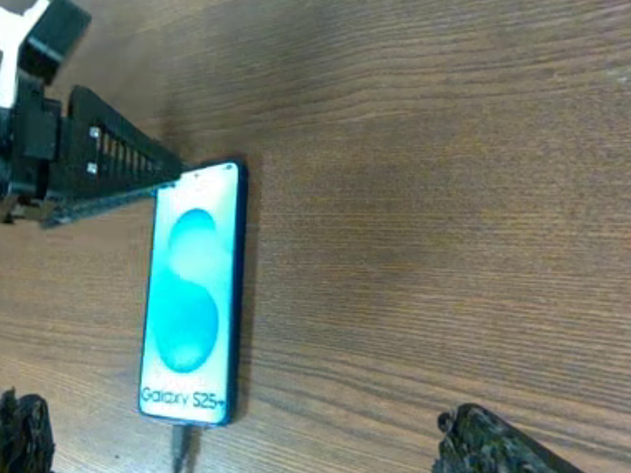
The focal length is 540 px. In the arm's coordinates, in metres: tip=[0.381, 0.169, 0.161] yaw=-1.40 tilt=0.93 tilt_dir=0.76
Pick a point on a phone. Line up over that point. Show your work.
Phone: pixel (187, 387)
Spot straight below the gripper: (499, 409)
Gap right in the image ≈ -0.171 m
Gap up in the image ≈ 0.009 m
Image right, in the arm's axes = (cos(yaw), sin(yaw)) = (cos(-1.40), sin(-1.40)) = (0.170, -0.985)
Image up, in the arm's axes = (-sin(yaw), cos(yaw)) = (0.985, 0.170)
Move = gap right * image right + gap up * image up = -0.171 * (0.170, -0.985) + 0.009 * (0.985, 0.170) = (-0.020, 0.170) m
Goal = tip + move = (0.381, 0.169) + (-0.020, 0.170) = (0.361, 0.339) m
Length of the move = sqrt((-0.020)^2 + 0.170^2) = 0.171 m
Lined up before the move (within 0.02 m)? 0.171 >= 0.02, so no
